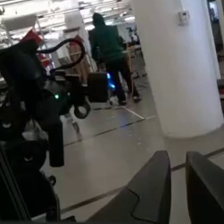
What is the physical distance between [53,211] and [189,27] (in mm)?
1978

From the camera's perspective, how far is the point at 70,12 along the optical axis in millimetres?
4892

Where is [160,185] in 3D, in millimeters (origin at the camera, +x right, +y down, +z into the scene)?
(13, 19, 74)

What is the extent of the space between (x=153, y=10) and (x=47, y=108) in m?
1.89

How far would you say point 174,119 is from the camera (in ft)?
8.35

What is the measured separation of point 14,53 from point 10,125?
0.394ft

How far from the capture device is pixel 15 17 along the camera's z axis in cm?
478.5

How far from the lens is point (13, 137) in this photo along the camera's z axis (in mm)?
516

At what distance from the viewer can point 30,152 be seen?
0.52 metres

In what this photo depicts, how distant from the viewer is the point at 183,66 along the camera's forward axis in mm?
2306

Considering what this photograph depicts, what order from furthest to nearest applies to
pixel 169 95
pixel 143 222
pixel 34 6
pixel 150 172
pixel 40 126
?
pixel 34 6 → pixel 169 95 → pixel 40 126 → pixel 150 172 → pixel 143 222

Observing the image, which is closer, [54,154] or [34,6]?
[54,154]

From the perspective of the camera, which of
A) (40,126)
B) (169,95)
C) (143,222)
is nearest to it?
(143,222)

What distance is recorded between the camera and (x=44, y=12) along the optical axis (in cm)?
483.9

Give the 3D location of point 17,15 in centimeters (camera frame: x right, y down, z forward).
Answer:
(-146.4, -151.6, 478.6)

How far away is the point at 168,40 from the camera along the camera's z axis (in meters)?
2.24

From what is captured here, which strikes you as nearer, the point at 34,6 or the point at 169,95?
the point at 169,95

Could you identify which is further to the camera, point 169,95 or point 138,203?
point 169,95

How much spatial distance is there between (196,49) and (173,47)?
193 mm

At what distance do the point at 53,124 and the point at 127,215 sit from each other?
45.5 centimetres

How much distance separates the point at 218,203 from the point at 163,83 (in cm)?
241.6

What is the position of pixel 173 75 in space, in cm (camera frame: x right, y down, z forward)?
(51.4, -30.3, 235.9)

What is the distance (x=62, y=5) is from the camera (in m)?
4.86
